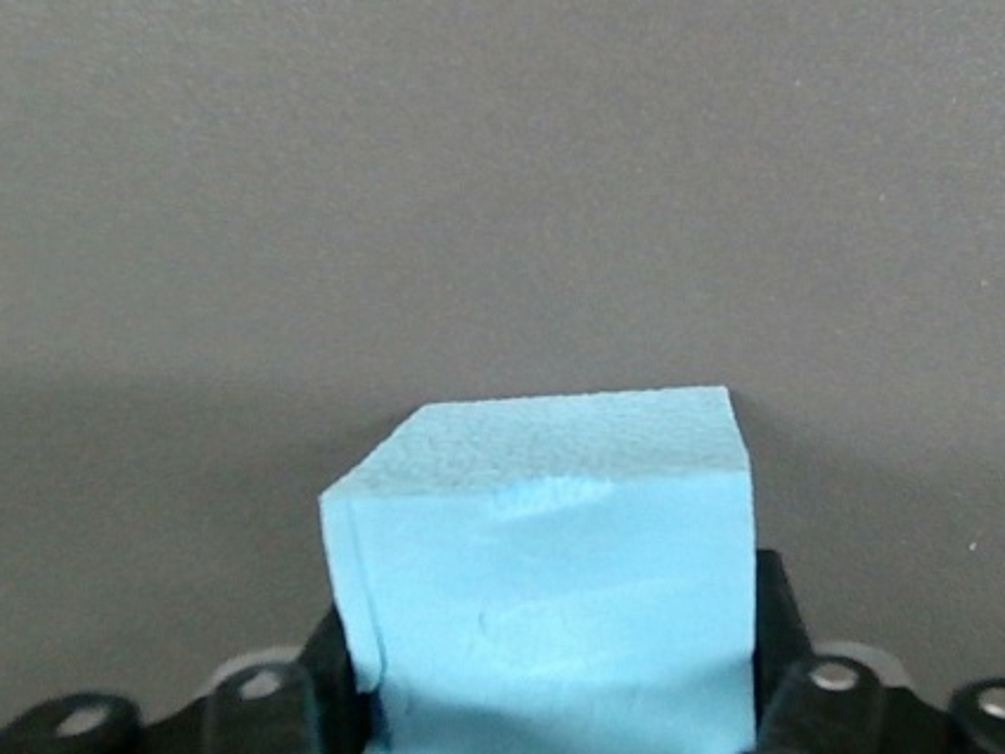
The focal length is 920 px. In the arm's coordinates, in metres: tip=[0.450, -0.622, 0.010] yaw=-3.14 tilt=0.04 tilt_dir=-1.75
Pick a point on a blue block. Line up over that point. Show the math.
Blue block: pixel (543, 574)
Spot straight below the gripper: (575, 635)
Gap right in the picture ≈ -0.001 m
Gap up in the picture ≈ 0.026 m
Picture right, in the arm's axes = (cos(yaw), sin(yaw)) = (cos(-3.14), sin(-3.14)) = (-1.000, -0.002)
Picture up, in the arm's axes = (-sin(yaw), cos(yaw)) = (0.002, -1.000)
Move = gap right × picture right + gap up × picture up = -0.001 × (-1.000, -0.002) + 0.026 × (0.002, -1.000) = (0.001, -0.026) m
New position = tip + move = (0.450, -0.622) + (0.001, -0.026) = (0.451, -0.648) m
Length of the move = √(0.001² + (-0.026)²) = 0.026 m
Lined up before the move (within 0.02 m)? 0.026 ≥ 0.02, so no
